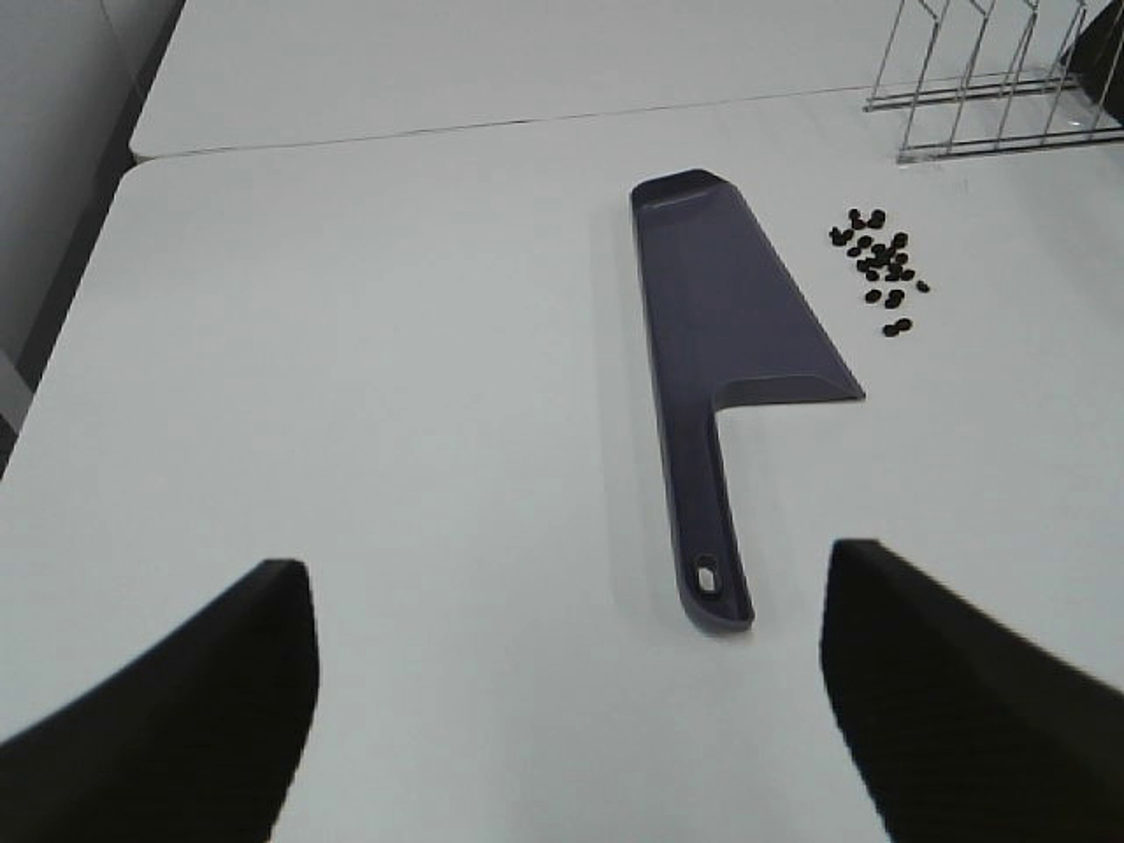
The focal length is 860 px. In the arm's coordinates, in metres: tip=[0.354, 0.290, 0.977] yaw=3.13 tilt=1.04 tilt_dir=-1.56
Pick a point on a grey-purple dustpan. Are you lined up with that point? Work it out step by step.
Grey-purple dustpan: pixel (722, 353)
Going straight down, the gripper lands: below the picture
Error right in the picture ~ 0.086 m
Error up in the picture ~ 0.257 m
Picture right, in the arm's axes = (cos(yaw), sin(yaw)) = (cos(3.13), sin(3.13)) = (-1.000, 0.012)
Picture up, in the arm's axes = (-sin(yaw), cos(yaw)) = (-0.012, -1.000)
Move = error right * picture right + error up * picture up = 0.086 * (-1.000, 0.012) + 0.257 * (-0.012, -1.000) = (-0.089, -0.256) m
Target = tip + move = (0.354, 0.290) + (-0.089, -0.256) = (0.265, 0.034) m
Distance to move = sqrt((-0.089)**2 + (-0.256)**2) = 0.271 m
Lined up (within 0.02 m)? 0.271 >= 0.02, so no
